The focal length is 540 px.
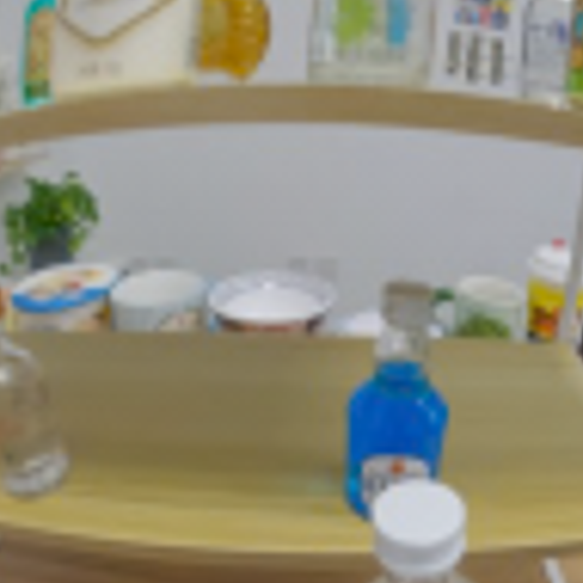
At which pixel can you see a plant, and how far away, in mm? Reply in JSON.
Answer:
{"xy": [46, 223], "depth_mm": 1345}

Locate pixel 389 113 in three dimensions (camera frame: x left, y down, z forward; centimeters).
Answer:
(-2.4, -4.7, 13.3)

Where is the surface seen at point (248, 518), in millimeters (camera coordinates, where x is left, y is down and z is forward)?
(21, 96, 215)

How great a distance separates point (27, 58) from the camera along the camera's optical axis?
251 millimetres

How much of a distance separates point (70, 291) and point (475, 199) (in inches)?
65.88

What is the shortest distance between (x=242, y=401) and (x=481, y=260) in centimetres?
190.3

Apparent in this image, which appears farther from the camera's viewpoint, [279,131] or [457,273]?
[457,273]

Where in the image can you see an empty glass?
(15, 420)

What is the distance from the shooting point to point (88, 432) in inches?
10.80

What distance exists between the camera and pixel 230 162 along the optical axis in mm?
1980

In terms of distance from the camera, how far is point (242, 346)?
36.1 cm

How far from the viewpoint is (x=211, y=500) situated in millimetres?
225

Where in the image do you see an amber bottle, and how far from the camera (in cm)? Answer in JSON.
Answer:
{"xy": [230, 9], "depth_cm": 24.1}

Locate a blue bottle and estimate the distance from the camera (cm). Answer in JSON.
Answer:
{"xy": [395, 432], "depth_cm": 19.0}

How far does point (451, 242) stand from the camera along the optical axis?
2.014 meters

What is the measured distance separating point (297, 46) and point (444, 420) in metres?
1.853

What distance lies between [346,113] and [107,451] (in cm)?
20.9

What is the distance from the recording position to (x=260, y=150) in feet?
6.409

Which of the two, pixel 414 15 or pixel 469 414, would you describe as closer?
pixel 414 15

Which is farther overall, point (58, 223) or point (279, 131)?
point (279, 131)

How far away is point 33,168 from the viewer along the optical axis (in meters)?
1.875
